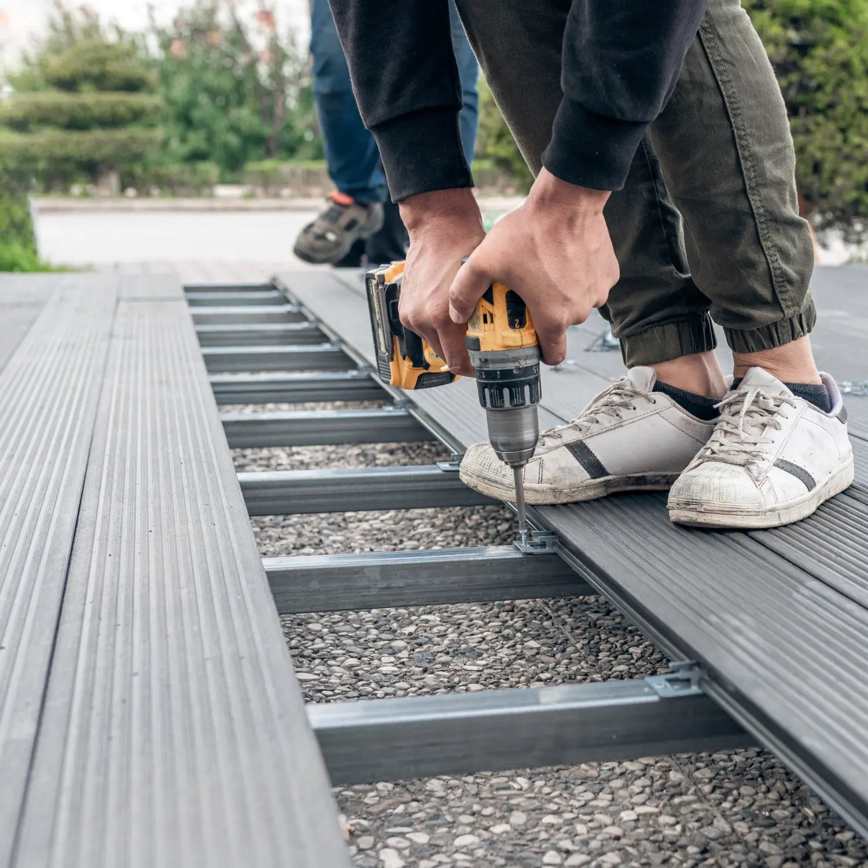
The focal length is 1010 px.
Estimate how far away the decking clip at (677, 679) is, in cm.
106.1
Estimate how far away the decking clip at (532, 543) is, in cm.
148.9
